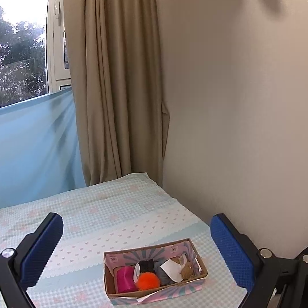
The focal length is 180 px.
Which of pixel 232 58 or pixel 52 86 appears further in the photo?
pixel 52 86

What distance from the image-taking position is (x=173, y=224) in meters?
0.788

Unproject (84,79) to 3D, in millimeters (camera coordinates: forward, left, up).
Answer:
(830, 357, 405)

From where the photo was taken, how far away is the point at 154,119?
1.149m

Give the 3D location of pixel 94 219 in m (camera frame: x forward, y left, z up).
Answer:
(0.788, 0.288, -0.322)

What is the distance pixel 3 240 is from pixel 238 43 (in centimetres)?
140.4

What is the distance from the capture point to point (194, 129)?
3.054 ft

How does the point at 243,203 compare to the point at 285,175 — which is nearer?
the point at 285,175

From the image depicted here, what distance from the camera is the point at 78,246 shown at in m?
0.630

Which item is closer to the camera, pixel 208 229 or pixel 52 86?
pixel 208 229

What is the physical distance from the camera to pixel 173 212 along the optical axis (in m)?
0.873

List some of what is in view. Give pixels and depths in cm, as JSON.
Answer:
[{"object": "orange pompom", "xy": [147, 281], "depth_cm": 43.9}, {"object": "shallow cardboard box", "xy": [202, 270], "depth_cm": 46.6}, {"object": "blue cloth", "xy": [5, 147], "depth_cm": 84.1}, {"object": "magenta soft block", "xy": [125, 279], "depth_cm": 45.9}, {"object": "brown tuft", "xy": [187, 270], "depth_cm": 53.2}, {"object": "bed", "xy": [91, 212], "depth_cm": 82.5}]

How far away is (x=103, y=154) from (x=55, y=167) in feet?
1.294

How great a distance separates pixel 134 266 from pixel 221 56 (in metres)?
0.941

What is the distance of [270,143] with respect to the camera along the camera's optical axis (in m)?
0.574

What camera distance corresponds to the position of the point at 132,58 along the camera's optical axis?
956mm

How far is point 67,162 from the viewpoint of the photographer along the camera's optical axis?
113.7cm

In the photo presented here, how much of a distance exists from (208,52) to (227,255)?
2.807 feet
